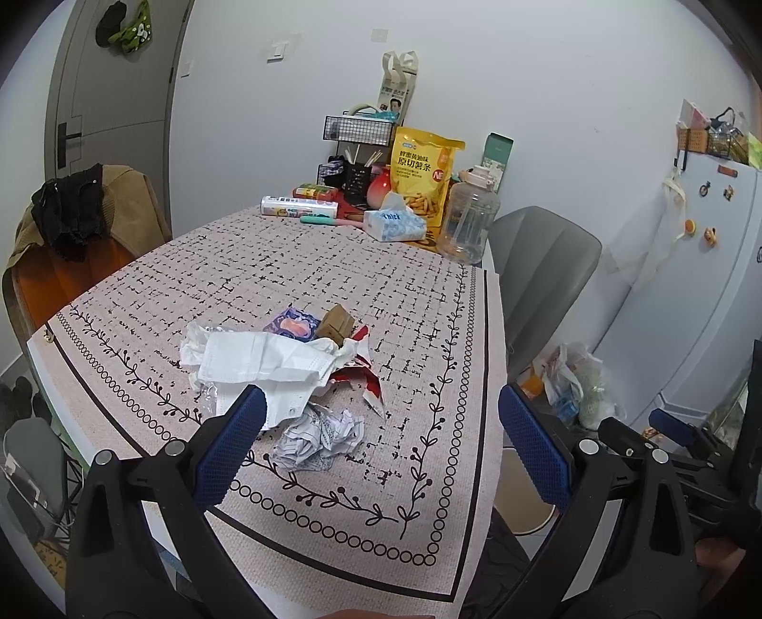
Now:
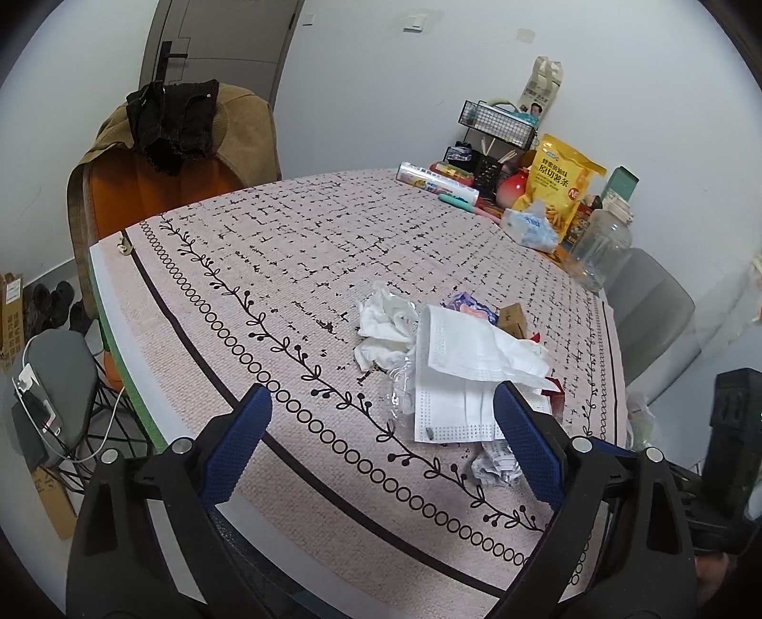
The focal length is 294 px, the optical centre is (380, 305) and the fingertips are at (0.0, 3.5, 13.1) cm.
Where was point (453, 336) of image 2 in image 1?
[224, 352]
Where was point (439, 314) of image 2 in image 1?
[216, 337]
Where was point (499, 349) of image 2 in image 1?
[279, 354]
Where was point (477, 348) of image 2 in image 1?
[244, 357]
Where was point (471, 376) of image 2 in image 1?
[232, 380]
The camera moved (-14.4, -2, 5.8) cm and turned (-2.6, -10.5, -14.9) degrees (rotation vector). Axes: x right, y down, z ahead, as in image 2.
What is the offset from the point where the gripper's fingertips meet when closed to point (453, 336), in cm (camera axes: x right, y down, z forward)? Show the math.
Match in image 1: (224, 352)
Lens distortion: too large to triangulate
Depth ≈ 18.7 cm
Right of the camera ≈ 4.8 cm
Down from the camera ≈ 2.0 cm
From the fingertips = (right, down, depth) - fingertips = (4.8, 2.0, 18.7) - (0.0, 3.5, 13.1) = (4.8, -1.5, 5.6) cm
If I closed now, would that point be between the fingertips? no
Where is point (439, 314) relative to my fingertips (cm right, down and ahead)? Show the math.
Match in image 1: (216, 337)
Lens distortion: too large to triangulate
Depth ≈ 19.6 cm
Right of the camera = (x - centre x) · depth / focal length = (439 - 380) · 19.6 / 294 = 3.9 cm
Down from the camera = (y - centre y) · depth / focal length = (314 - 305) · 19.6 / 294 = 0.6 cm
From the fingertips = (right, down, depth) - fingertips = (3.9, 0.6, 19.6) - (0.0, 3.5, 13.1) = (3.9, -2.9, 6.5) cm
If I closed now, would that point be between the fingertips? no
